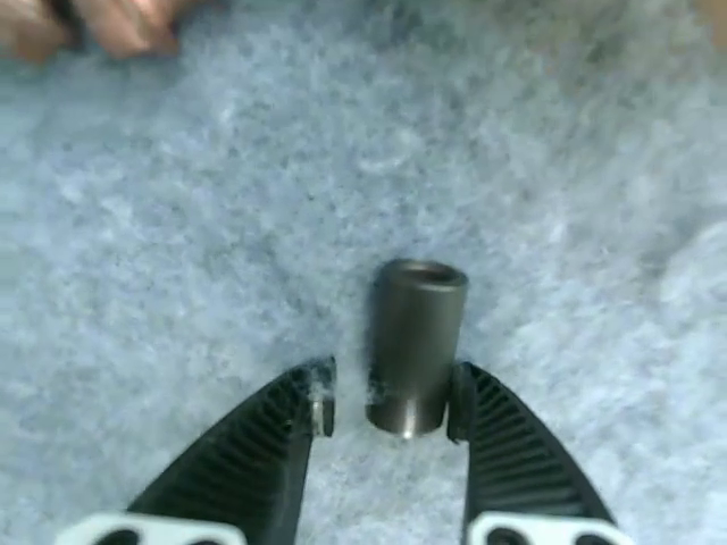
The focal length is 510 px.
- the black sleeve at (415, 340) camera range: 4.1 inches
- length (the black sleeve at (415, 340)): 1.5 inches
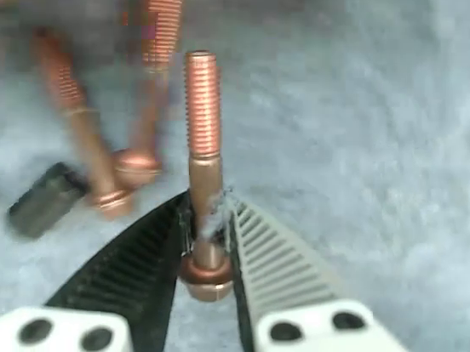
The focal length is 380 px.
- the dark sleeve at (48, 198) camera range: 5.9 inches
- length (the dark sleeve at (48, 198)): 1.4 inches
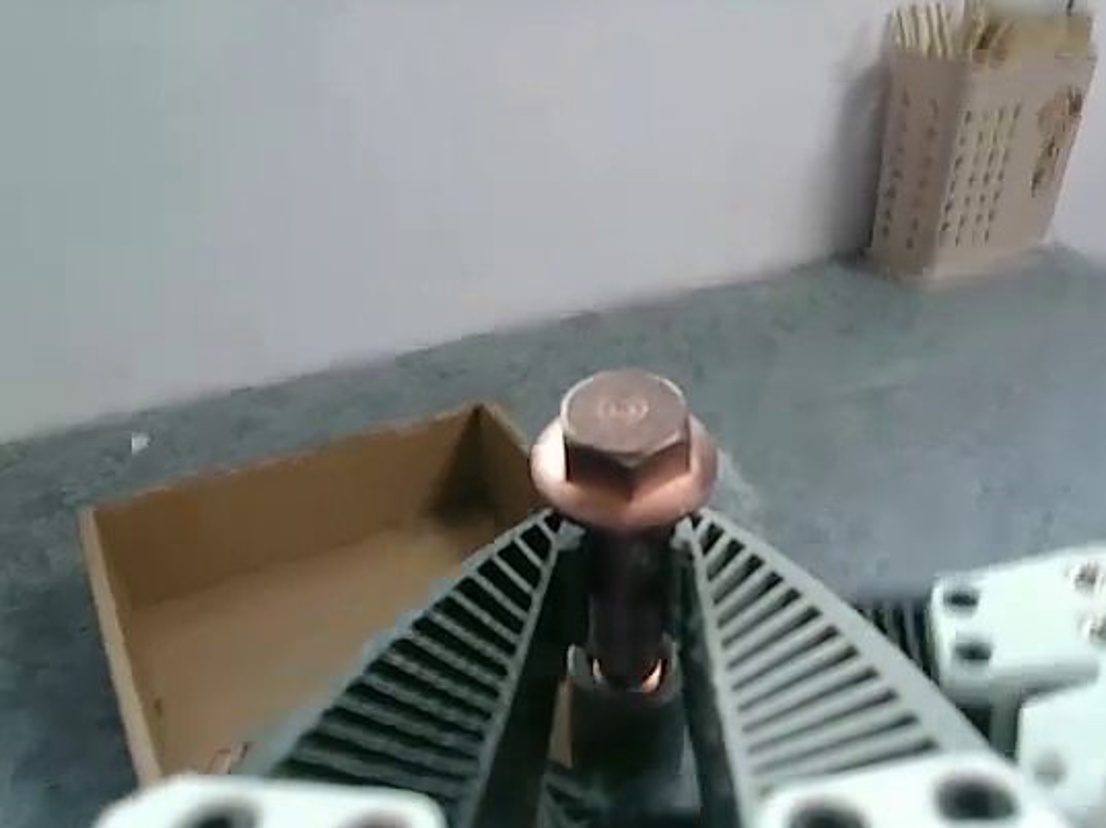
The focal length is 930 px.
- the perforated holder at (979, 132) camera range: 24.2 inches
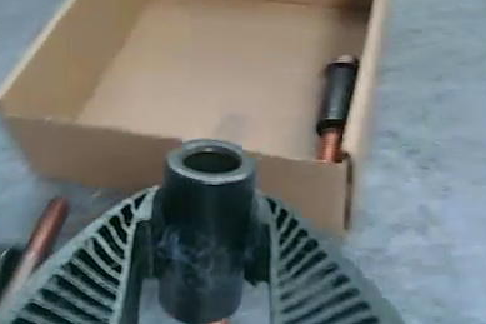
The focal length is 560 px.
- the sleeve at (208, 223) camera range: 4.2 inches
